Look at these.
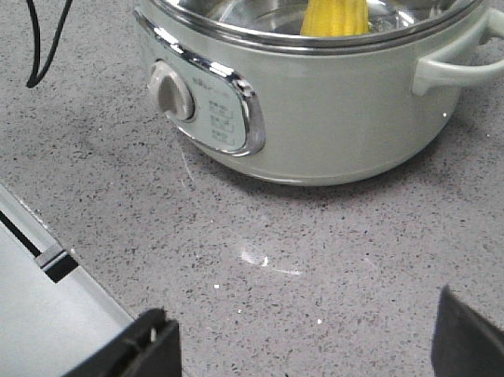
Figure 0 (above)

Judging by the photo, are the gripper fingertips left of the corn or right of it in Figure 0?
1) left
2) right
1
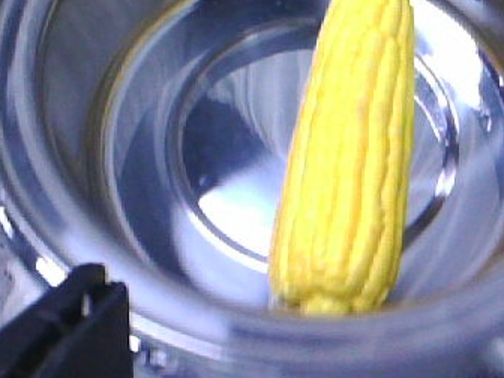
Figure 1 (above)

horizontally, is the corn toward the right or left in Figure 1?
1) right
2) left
1
